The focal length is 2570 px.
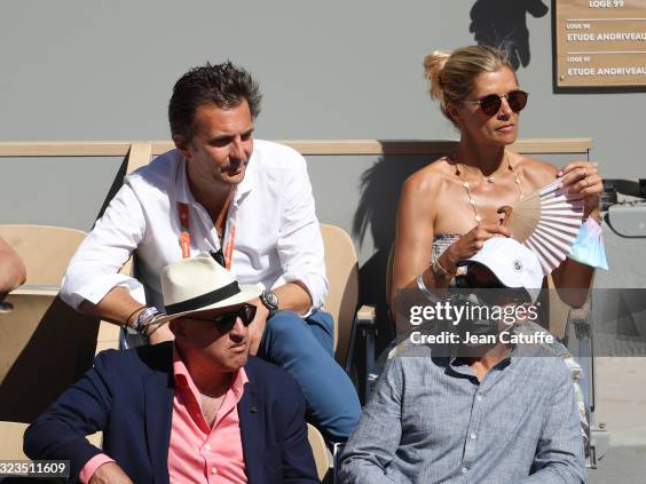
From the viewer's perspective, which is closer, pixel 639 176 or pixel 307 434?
pixel 307 434

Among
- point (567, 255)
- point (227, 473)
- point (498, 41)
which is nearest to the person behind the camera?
point (227, 473)

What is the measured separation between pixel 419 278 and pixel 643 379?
8.27ft

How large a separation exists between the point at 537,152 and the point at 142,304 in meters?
2.55

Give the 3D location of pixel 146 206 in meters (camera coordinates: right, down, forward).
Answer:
(-0.63, -0.13, 9.11)

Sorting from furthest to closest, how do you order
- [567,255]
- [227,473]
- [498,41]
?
[498,41] > [567,255] > [227,473]

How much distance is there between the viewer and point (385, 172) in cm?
1078

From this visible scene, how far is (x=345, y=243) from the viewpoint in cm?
1020

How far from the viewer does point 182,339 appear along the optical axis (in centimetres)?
719

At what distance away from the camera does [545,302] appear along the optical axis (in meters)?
9.67

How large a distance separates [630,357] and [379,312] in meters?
1.87

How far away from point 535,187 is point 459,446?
2.88 meters

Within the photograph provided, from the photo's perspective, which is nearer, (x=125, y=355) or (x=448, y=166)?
(x=125, y=355)

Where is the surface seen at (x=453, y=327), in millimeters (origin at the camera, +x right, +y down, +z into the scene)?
(378, 249, 7459)

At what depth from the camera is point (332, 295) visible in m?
10.1

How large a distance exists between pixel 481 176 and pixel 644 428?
1144 millimetres

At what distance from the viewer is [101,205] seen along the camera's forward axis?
11059 millimetres

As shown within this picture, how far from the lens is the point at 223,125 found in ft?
28.6

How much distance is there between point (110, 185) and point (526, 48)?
8.09 ft

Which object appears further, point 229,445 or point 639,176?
point 639,176

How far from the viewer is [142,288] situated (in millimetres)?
8878

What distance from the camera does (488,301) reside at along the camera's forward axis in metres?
7.41

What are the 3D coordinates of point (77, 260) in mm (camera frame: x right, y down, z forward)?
(-847, 63, 8855)
